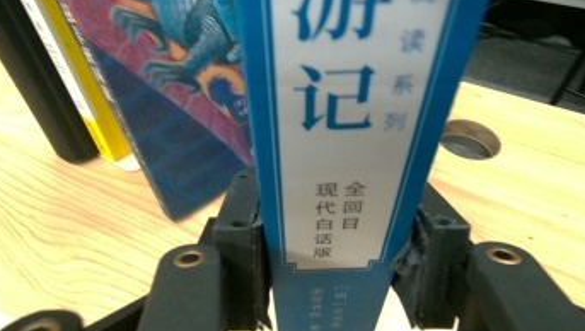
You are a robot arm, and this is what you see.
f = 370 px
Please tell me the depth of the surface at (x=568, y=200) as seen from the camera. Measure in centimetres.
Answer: 25 centimetres
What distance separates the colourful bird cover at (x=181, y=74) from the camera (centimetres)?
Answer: 21 centimetres
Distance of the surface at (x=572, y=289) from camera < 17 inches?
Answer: yes
